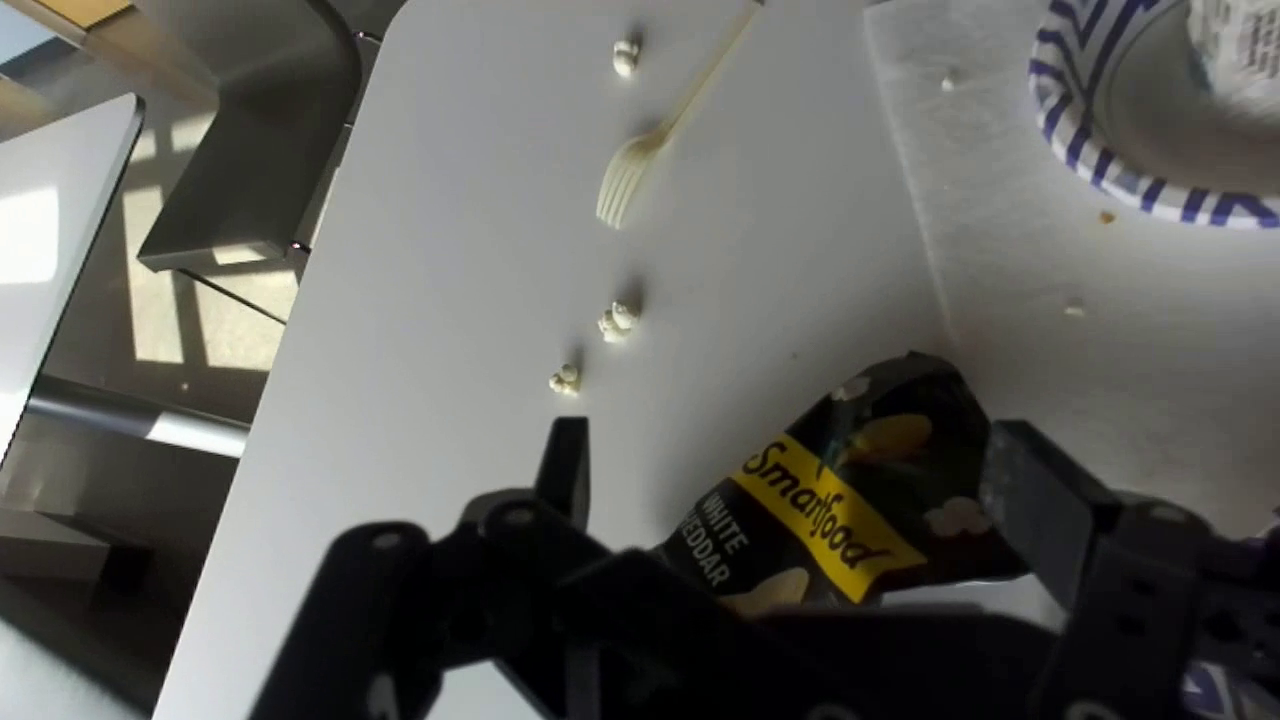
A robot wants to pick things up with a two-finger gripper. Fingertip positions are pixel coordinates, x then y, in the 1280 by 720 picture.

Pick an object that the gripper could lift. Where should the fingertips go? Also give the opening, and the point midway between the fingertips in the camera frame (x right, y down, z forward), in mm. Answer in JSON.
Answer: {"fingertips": [[616, 298], [626, 353]], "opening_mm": 35, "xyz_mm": [-13, -21, 396]}

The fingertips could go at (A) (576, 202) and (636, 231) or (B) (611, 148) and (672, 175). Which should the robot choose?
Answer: B

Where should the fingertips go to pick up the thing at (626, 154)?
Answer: [[599, 160], [668, 189]]

